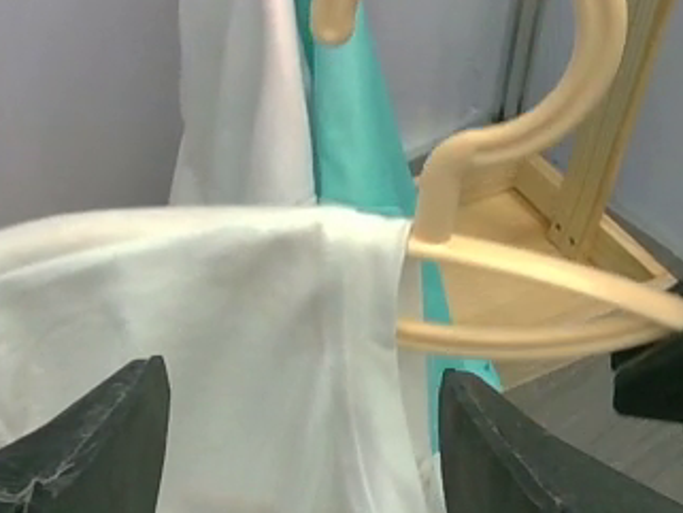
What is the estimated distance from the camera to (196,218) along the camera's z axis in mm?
223

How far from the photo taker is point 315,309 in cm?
22.4

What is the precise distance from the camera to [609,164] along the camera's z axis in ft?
2.428

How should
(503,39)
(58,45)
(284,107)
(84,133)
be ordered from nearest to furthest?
1. (284,107)
2. (58,45)
3. (84,133)
4. (503,39)

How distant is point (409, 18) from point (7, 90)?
417 mm

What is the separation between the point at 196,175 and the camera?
21.55 inches

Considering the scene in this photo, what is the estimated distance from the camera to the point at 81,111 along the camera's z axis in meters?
0.711

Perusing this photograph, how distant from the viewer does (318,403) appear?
0.238 metres

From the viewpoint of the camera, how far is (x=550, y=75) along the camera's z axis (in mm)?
990

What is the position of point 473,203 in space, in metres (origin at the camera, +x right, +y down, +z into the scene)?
(0.139, -0.056, 0.890)

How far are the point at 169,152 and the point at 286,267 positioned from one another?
1.960ft

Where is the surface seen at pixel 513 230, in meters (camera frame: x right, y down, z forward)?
(0.175, -0.026, 0.859)

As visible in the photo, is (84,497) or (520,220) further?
(520,220)

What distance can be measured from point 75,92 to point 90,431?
0.643 meters

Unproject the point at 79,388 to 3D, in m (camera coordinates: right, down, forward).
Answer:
(-0.077, 0.039, 0.242)

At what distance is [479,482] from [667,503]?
0.029 metres

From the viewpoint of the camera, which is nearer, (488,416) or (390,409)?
(488,416)

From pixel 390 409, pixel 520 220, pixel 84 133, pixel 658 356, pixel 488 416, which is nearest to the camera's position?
pixel 488 416

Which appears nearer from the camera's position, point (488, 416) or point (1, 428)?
point (488, 416)

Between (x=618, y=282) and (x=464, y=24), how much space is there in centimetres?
76.7

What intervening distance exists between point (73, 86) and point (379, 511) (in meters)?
0.550

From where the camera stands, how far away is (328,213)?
218 millimetres

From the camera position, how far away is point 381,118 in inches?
12.60
